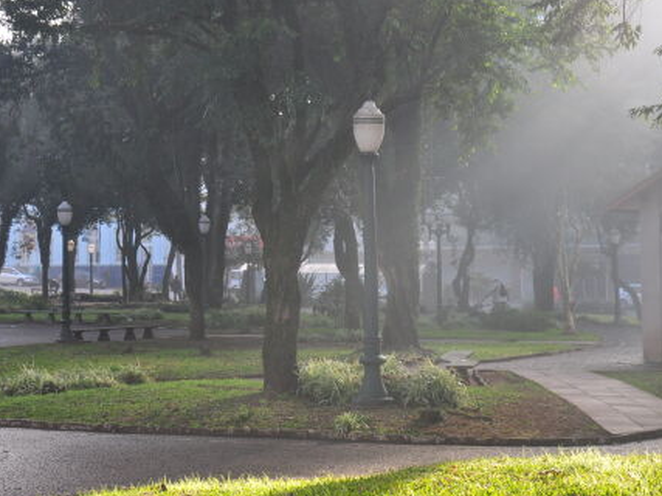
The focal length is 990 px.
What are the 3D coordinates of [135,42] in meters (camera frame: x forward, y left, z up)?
(16.48, 3.27, 3.43)

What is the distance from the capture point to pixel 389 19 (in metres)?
15.2

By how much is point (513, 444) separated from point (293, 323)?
4.26 metres

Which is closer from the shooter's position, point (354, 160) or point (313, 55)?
point (313, 55)

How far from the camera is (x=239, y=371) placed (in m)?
19.7

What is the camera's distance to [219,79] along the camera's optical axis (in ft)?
47.5

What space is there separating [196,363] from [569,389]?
8427 mm

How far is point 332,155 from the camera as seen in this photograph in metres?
14.8

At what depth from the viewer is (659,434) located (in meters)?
12.1

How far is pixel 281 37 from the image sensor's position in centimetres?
1732

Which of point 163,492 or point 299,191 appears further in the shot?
point 299,191

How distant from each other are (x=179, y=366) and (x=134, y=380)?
294 cm

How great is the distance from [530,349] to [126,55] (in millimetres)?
14800

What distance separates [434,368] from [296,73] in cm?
477

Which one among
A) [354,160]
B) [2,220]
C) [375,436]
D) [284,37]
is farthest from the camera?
[2,220]

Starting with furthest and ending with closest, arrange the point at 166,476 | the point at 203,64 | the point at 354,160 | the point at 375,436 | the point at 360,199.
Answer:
the point at 360,199 → the point at 354,160 → the point at 203,64 → the point at 375,436 → the point at 166,476

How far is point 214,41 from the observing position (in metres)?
15.0

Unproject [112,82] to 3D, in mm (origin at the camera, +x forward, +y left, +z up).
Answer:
(25431, 5630, 4251)

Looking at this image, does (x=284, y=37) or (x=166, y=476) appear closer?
(x=166, y=476)

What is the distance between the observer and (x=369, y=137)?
13382mm

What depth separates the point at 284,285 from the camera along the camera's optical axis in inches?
574

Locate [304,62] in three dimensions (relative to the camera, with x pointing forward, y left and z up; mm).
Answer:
(16296, 436, 3058)

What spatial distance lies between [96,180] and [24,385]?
846 inches
